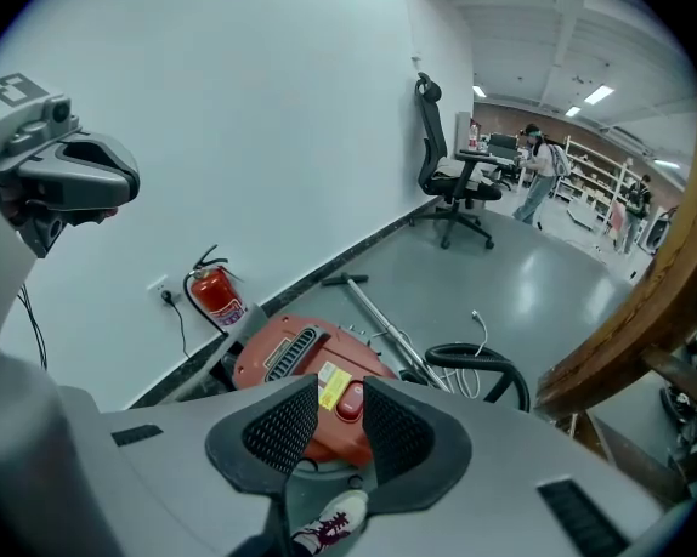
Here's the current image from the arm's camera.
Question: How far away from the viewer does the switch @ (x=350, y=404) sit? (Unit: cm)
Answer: 21.7

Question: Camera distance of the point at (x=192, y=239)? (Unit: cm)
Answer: 50.1

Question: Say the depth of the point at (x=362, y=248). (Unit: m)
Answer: 1.234

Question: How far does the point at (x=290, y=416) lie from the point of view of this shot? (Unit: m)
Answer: 0.078

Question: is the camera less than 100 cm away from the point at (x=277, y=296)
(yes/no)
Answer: yes

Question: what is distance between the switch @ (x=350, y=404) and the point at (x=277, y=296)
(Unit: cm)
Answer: 74.7

